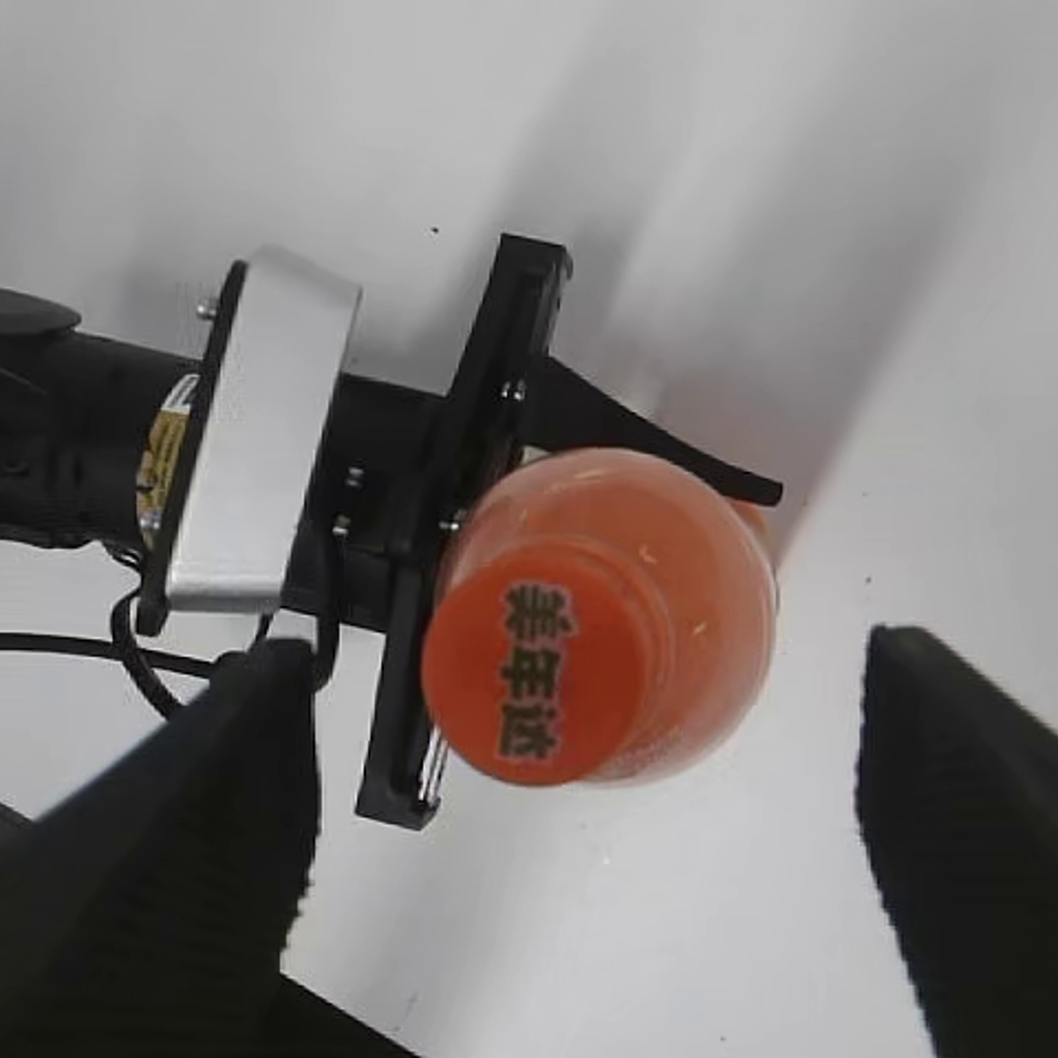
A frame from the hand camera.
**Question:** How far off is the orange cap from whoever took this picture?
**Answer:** 131 millimeters

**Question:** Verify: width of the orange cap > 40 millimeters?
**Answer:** No

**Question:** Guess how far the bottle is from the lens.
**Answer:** 131 millimeters

